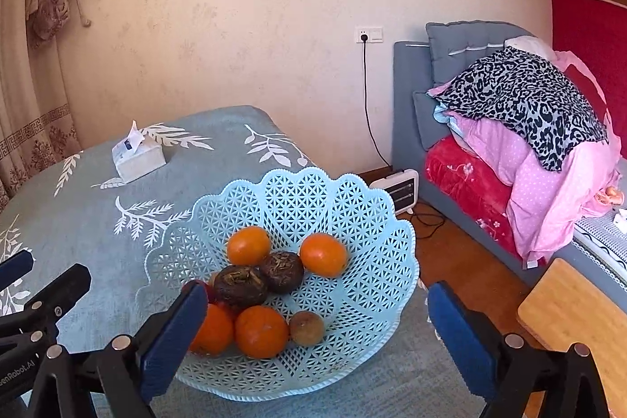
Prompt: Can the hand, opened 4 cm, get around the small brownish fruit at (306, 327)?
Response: yep

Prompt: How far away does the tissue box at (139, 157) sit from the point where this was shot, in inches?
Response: 16.4

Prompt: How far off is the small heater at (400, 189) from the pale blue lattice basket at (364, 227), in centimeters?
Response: 123.0

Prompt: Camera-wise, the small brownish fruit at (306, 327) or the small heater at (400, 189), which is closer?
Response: small brownish fruit

